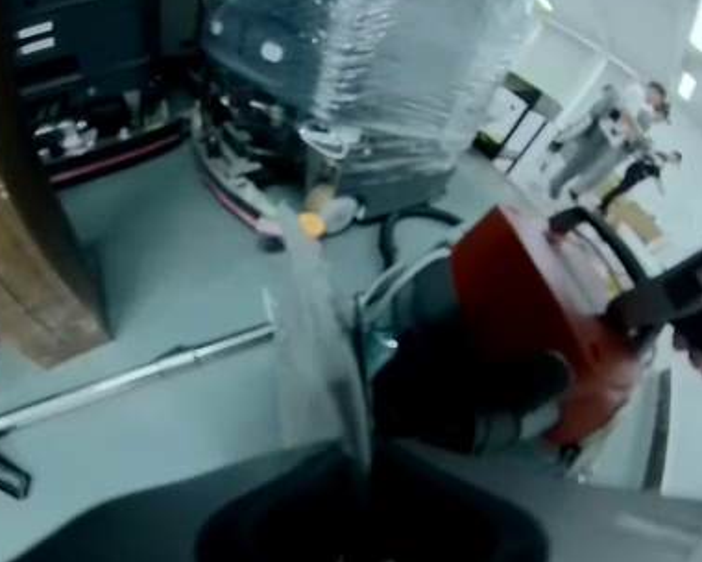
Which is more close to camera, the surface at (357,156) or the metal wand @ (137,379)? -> The metal wand @ (137,379)
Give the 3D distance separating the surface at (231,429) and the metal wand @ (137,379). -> Approximately 7.2in
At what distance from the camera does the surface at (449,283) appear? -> Approximately 8.3in
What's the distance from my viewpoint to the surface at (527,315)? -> Approximately 6.0in
